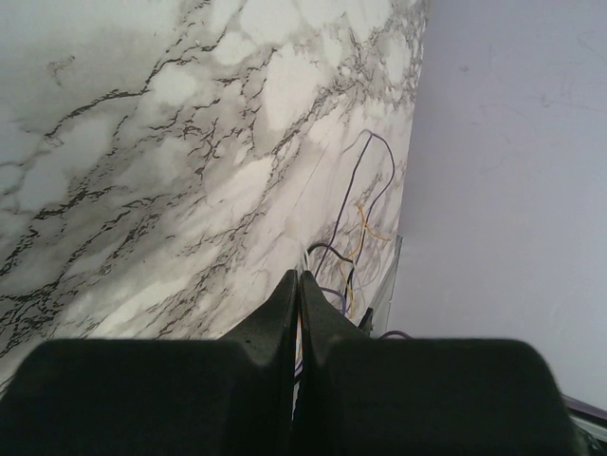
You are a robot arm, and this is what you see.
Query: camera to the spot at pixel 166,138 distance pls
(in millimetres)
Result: 135 millimetres
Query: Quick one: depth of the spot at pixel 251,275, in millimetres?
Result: 216 millimetres
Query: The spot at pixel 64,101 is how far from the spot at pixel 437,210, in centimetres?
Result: 66.8 centimetres
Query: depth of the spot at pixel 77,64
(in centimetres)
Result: 10.0 centimetres
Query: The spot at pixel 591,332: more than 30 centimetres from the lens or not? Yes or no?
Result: yes
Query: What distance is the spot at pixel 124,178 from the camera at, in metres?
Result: 0.123 metres
